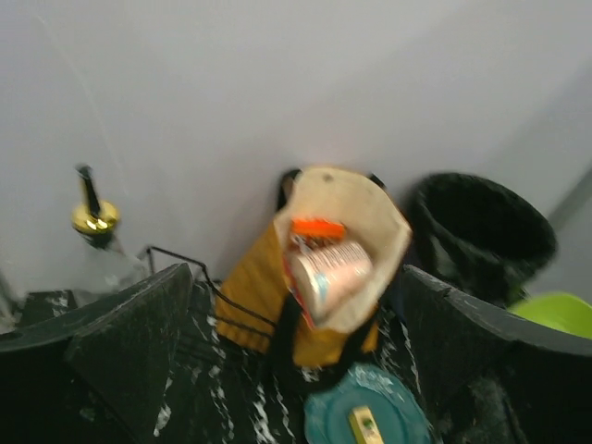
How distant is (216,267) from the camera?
2.441 feet

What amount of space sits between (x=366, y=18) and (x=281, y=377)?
0.533 metres

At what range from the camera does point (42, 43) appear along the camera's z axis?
404 millimetres

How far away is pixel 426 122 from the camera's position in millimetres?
618

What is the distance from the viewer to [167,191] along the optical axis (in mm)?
584

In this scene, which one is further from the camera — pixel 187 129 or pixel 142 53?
pixel 187 129

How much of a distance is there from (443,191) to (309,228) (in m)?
0.283

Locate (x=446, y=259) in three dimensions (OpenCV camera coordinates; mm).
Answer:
(238, 54, 573)

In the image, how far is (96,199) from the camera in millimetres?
288

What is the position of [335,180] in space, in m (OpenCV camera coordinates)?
(0.068, -0.079, 0.642)

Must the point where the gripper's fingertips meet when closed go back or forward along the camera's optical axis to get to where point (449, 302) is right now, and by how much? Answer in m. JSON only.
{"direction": "back", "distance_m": 0.048}

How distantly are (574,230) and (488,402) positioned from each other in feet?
3.284

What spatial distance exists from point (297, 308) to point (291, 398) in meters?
0.264

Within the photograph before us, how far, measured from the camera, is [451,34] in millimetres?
521

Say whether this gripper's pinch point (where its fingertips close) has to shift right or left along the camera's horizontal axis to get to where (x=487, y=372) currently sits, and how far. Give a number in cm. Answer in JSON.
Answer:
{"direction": "right", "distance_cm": 4.5}

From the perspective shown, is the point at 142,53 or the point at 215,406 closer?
the point at 142,53

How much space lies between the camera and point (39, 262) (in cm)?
62.2

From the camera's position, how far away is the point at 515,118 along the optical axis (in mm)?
660

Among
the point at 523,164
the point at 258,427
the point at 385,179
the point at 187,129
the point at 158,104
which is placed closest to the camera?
the point at 158,104

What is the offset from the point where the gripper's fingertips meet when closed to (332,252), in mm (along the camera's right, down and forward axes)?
(60, 25, 452)

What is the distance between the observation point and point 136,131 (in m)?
0.501

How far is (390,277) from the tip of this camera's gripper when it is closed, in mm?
378

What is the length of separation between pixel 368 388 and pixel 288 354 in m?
0.227

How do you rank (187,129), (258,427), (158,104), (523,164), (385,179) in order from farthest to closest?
1. (523,164)
2. (385,179)
3. (258,427)
4. (187,129)
5. (158,104)

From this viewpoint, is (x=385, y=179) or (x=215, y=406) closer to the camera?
(x=215, y=406)

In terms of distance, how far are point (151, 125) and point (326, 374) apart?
1.613ft

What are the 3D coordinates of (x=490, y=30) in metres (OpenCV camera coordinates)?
(0.288, -0.291, 0.531)
